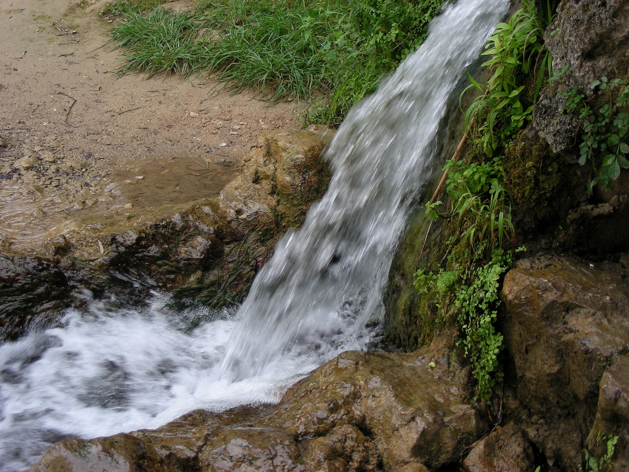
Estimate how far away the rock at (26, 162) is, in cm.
350.0
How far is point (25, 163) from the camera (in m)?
3.478
